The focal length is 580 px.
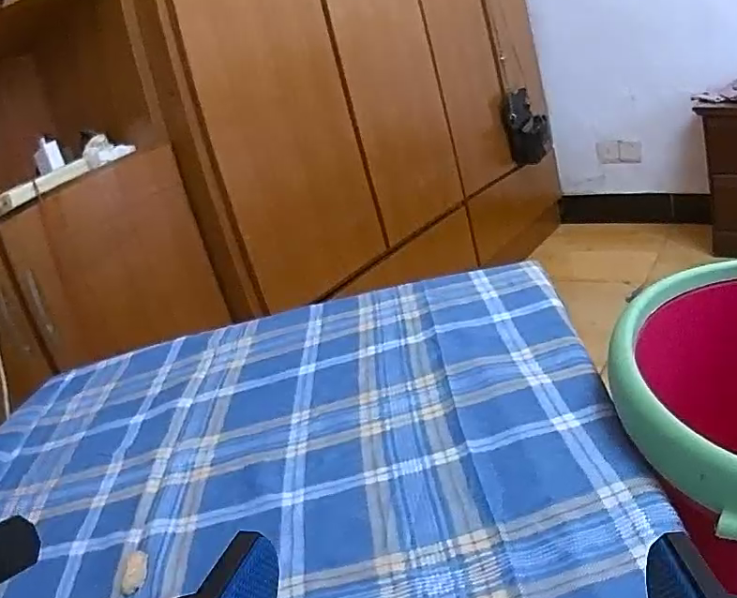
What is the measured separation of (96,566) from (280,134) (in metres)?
0.936

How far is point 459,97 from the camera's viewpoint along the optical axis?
5.306 ft

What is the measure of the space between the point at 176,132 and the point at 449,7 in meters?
0.986

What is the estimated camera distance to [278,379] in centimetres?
43.9

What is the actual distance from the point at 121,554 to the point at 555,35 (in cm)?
223.8

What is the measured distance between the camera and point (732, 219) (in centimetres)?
159.5

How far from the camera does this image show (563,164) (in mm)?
2232

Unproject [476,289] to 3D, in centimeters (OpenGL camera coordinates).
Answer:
(9.3, 0.9, -49.8)

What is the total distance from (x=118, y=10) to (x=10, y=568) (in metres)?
1.026

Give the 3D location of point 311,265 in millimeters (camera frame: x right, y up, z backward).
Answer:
(-116, 69, -1181)

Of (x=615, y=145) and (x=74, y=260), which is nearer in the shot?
(x=74, y=260)

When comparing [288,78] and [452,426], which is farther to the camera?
[288,78]

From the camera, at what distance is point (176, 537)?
0.965ft

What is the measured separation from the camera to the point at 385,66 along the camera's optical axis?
1343 millimetres

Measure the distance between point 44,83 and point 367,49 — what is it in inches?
30.21

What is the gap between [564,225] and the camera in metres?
2.301

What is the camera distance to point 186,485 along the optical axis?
0.341 metres

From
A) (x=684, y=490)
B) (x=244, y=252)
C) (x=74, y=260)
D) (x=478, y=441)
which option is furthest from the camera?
(x=244, y=252)

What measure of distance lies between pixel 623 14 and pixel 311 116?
139.6 cm

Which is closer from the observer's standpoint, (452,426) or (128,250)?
(452,426)

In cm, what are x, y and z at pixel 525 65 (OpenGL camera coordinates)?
(53.9, 87.9, -196.5)

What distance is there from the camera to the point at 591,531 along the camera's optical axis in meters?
0.216

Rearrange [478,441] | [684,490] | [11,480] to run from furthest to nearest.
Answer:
1. [11,480]
2. [478,441]
3. [684,490]
